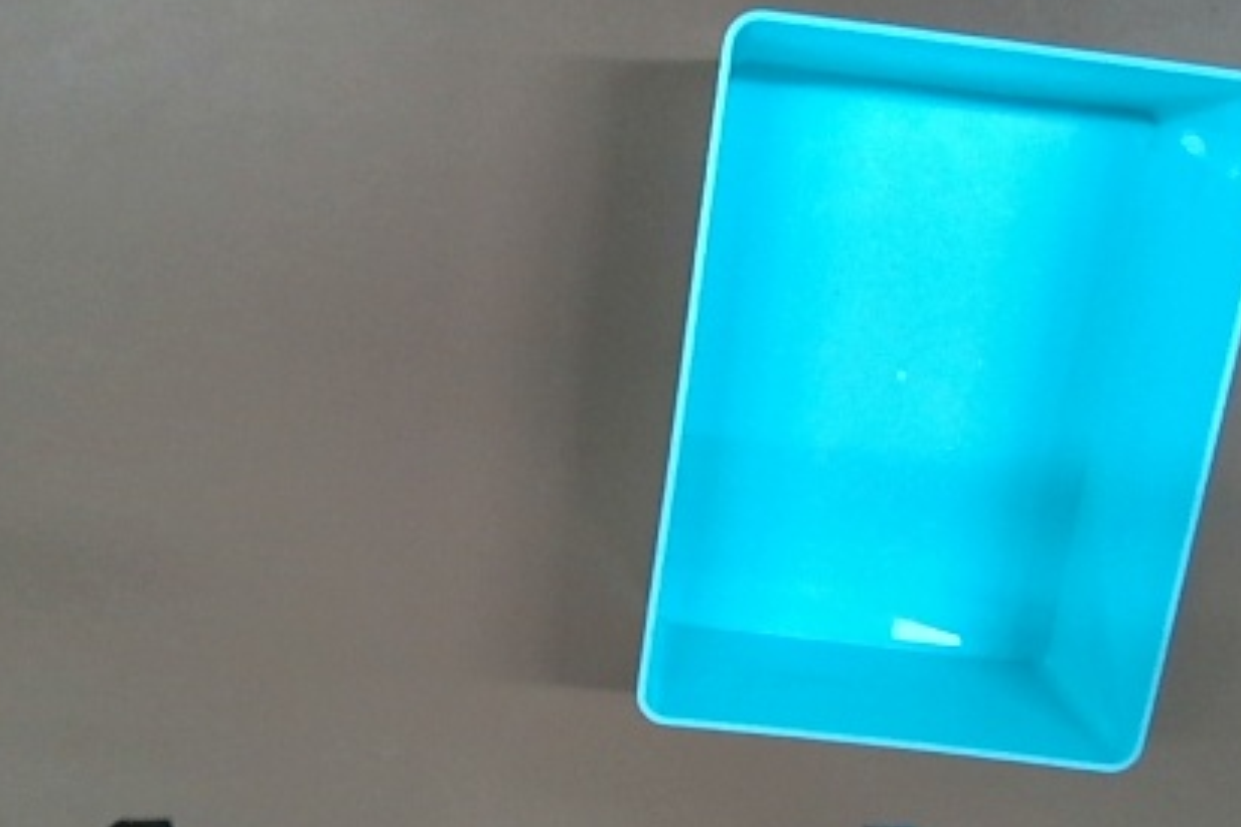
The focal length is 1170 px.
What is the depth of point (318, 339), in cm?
61.1
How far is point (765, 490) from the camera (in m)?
0.624
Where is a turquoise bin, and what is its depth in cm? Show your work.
Pixel: (982, 249)
Edges: (684, 361), (1214, 432)
Span in pixels = sqrt((1214 - 684)^2 + (432 - 361)^2) = 535 px
Physical span: about 25.0 cm
Distance = focal length * physical span / span in pixels = 1170 * 25.0 / 535 = 54.7 cm
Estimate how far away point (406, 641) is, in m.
0.647
